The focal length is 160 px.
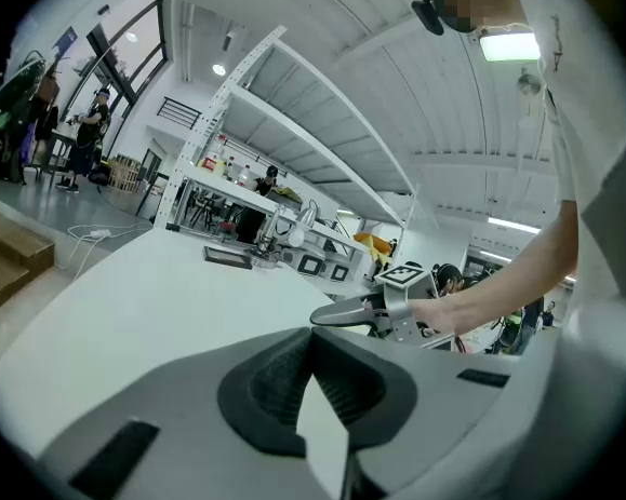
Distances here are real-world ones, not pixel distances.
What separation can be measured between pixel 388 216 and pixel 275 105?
1444mm

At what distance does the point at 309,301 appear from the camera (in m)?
0.44

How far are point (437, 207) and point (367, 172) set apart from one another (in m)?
3.23

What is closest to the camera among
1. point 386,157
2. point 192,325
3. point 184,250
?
point 192,325

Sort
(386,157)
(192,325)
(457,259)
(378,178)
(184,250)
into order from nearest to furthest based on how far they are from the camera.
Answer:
(192,325), (184,250), (386,157), (378,178), (457,259)

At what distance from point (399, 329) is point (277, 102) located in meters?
1.53

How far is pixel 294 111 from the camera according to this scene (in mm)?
1053

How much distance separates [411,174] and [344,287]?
8.244 feet

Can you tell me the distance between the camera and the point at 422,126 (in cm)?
161.5

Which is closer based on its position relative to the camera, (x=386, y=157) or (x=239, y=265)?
(x=239, y=265)

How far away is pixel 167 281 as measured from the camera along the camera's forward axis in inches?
9.31

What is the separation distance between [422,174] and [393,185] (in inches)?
70.90

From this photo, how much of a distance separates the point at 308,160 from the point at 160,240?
98.0 cm

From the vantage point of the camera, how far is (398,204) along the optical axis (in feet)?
14.46

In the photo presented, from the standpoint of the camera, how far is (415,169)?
249.6 cm

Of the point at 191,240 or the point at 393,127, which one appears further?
the point at 393,127

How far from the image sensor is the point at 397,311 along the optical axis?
0.17 meters

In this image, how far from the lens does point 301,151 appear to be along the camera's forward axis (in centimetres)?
94.3

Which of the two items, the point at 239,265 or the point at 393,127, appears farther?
the point at 393,127

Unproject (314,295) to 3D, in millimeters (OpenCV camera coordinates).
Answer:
(4, 147, 515)

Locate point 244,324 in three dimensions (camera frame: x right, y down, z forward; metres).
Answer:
(-0.110, 0.122, 0.241)

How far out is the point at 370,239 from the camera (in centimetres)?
136.9

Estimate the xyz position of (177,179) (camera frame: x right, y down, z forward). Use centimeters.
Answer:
(-51.4, -26.5, 48.1)
